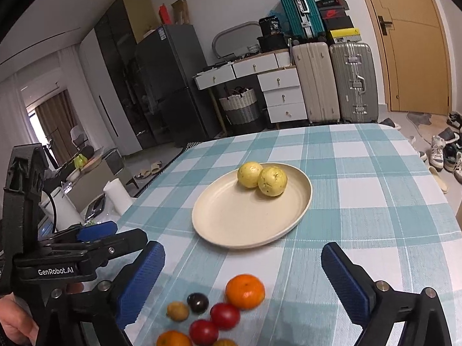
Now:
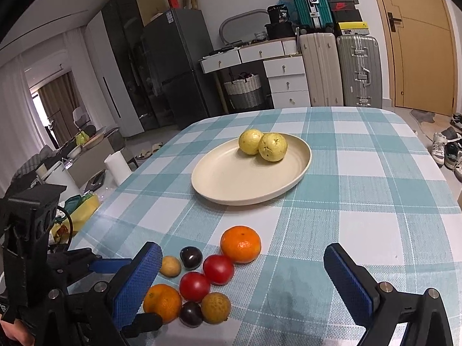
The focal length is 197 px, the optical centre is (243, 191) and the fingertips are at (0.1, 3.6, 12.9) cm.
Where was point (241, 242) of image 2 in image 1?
[246, 292]
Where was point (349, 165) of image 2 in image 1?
[350, 195]
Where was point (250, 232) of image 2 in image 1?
[253, 281]
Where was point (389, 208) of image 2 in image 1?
[391, 242]
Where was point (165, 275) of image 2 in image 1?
[174, 319]
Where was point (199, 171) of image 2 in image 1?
[199, 209]
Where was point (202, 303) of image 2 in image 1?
out of view
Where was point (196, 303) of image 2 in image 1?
out of view
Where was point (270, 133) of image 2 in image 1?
[269, 166]
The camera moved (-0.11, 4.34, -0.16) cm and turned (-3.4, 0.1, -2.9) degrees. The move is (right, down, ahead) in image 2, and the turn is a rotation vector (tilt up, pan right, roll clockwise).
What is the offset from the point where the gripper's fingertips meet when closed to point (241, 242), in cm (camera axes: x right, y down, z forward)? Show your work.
In image 1: (246, 292)
Lens distortion: too large to triangulate
Estimated depth ≈ 19.8 cm
Right of the camera ≈ -0.1 cm
Down from the camera ≈ 5.3 cm
From the fingertips = (right, down, depth) − fingertips = (-0.1, 5.3, 19.8) − (0.1, 3.6, 12.9) = (-0.2, 1.7, 6.9) cm
Would closing now pinch that exact spot? no
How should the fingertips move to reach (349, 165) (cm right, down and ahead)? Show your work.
In image 1: (350, 195)
Lens distortion: too large to triangulate
Estimated depth ≈ 29.8 cm
Right of the camera ≈ 18.0 cm
Down from the camera ≈ -4.3 cm
From the fingertips = (right, down, depth) − fingertips = (18.0, -4.3, 29.8) − (0.1, 3.6, 12.9) = (17.9, -7.9, 16.9) cm
Would closing now pinch that exact spot? no
